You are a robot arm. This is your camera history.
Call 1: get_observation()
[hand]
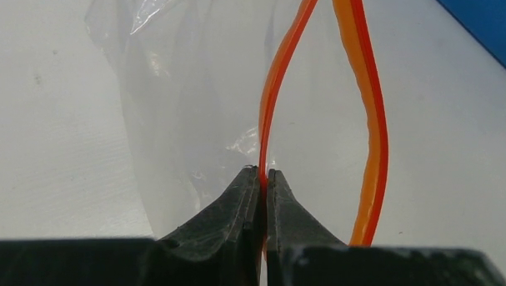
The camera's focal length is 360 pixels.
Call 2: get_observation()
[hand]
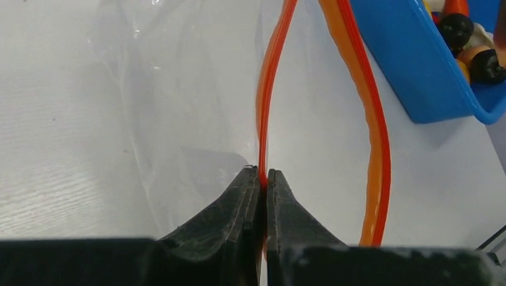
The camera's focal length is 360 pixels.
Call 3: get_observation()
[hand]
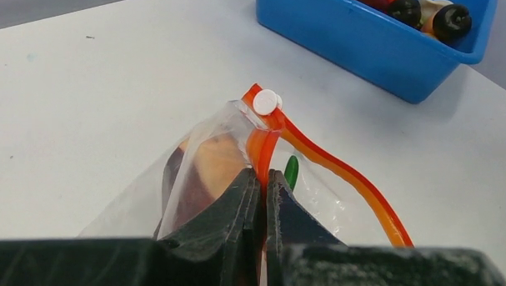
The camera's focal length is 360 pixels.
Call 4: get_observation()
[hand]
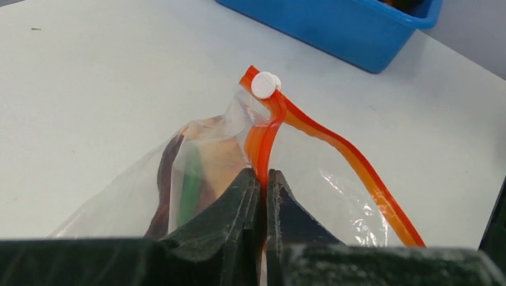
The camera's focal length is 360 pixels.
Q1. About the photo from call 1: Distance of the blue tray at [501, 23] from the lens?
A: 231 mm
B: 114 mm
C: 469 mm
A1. C

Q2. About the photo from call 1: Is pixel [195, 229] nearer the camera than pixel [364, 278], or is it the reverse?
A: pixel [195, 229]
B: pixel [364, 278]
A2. B

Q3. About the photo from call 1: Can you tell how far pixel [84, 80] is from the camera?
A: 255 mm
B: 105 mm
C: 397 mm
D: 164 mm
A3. C

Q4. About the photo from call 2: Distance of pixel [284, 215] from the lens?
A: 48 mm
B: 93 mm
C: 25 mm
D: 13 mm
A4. B

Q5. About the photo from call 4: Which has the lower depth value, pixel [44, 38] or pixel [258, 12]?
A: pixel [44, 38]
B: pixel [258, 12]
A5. A

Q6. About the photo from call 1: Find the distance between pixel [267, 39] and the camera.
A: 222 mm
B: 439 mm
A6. B

